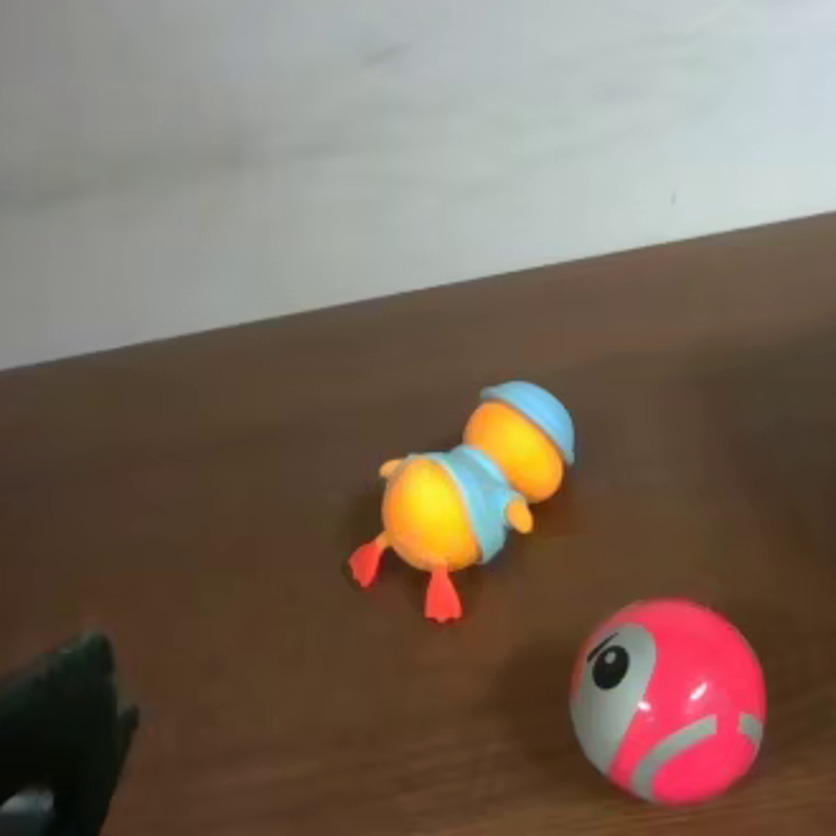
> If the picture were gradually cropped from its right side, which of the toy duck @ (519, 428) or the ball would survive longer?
The toy duck.
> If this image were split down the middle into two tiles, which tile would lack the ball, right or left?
Left.
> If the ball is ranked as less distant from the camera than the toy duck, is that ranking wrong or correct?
Correct.
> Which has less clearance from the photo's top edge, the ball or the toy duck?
The toy duck.
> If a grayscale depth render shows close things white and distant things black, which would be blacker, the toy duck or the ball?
The toy duck.
